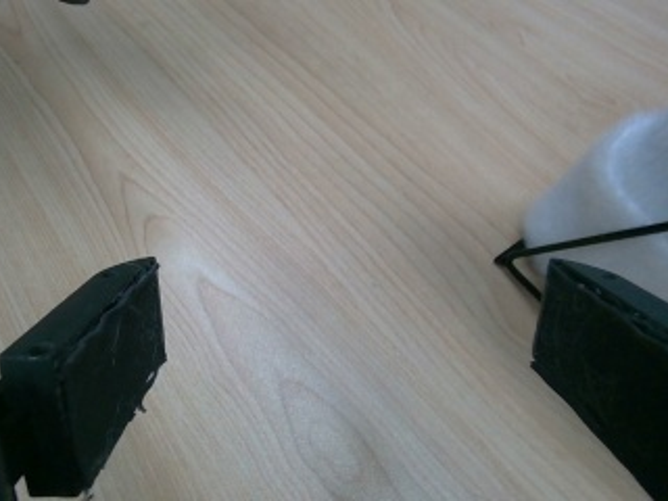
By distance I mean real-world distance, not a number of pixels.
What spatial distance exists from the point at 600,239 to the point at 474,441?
8.9 cm

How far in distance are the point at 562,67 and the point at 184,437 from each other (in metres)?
0.326

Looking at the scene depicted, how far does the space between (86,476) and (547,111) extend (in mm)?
306

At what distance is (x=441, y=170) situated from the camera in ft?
0.821

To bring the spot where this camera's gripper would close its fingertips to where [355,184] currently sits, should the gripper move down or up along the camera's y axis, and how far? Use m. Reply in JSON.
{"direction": "up", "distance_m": 0.041}

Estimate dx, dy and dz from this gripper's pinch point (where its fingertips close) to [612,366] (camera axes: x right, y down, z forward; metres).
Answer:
(0.042, 0.012, -0.038)

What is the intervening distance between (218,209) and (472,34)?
0.233 metres

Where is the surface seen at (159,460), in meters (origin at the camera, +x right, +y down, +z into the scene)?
(-0.061, 0.074, 0.155)

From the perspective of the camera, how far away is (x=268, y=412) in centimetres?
17.0

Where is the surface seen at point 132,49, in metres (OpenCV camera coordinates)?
(-0.125, -0.125, 0.274)

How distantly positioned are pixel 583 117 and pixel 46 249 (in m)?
0.310

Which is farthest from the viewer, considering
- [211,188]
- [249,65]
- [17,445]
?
[249,65]

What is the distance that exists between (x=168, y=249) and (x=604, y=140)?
0.186 meters

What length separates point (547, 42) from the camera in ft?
1.094

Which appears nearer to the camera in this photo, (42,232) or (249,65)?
(42,232)

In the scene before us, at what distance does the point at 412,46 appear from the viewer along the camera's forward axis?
31.0 centimetres

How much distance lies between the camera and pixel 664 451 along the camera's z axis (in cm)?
6.6

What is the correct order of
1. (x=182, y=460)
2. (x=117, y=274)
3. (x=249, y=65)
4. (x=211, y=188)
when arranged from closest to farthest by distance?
(x=117, y=274) → (x=182, y=460) → (x=211, y=188) → (x=249, y=65)

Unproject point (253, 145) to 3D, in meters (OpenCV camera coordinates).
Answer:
(-0.044, -0.057, 0.243)

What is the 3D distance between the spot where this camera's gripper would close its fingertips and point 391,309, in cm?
9.3

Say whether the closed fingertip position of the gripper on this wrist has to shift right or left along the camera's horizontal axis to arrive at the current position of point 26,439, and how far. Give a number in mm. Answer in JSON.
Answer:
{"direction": "left", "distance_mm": 44}

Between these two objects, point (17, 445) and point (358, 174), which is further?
point (358, 174)

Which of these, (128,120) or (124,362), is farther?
(128,120)

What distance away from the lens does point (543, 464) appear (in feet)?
0.572

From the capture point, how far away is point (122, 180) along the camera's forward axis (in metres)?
0.218

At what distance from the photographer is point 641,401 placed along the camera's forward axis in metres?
0.070

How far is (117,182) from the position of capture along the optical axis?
21.7cm
